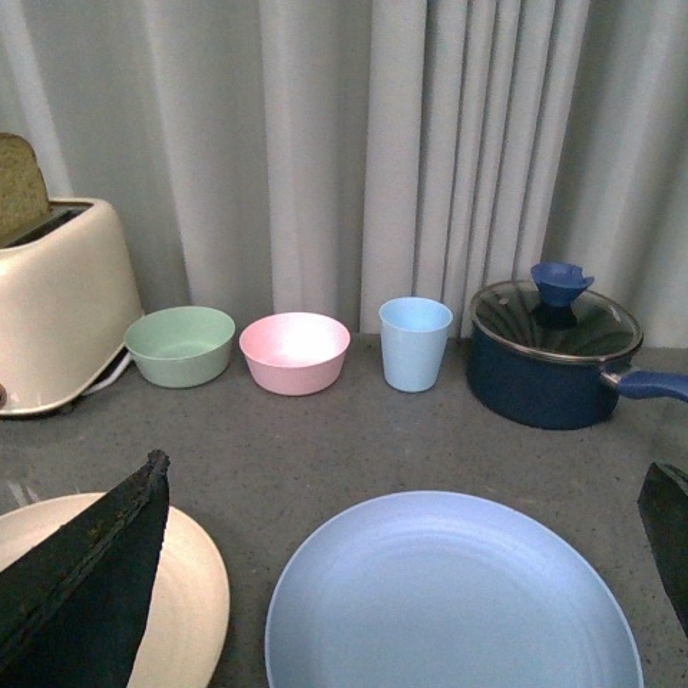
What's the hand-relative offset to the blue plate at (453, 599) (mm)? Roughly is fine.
You'd move 60 mm to the right, 270 mm down and 174 mm forward.
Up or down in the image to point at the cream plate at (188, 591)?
Down, in the camera frame.
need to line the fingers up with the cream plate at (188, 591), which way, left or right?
Left, as far as I can tell.
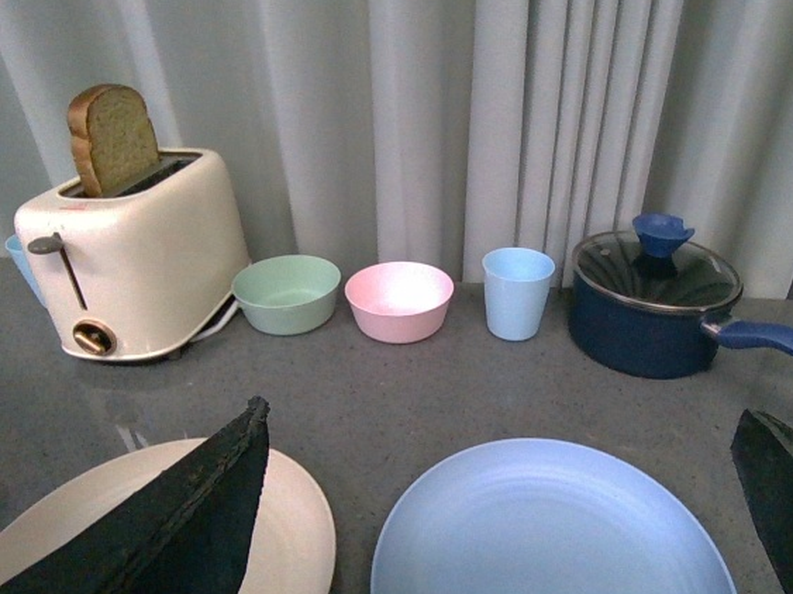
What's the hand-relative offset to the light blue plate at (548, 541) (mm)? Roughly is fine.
You'd move 59 mm to the right, 270 mm down and 177 mm forward.
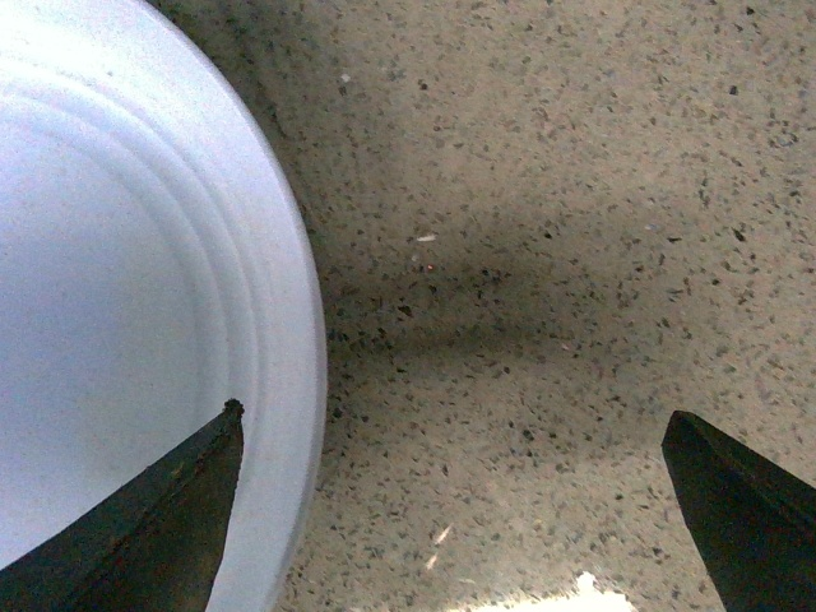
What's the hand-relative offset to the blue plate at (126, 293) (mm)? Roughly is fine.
You'd move 83 mm to the left, 7 mm up and 42 mm forward.
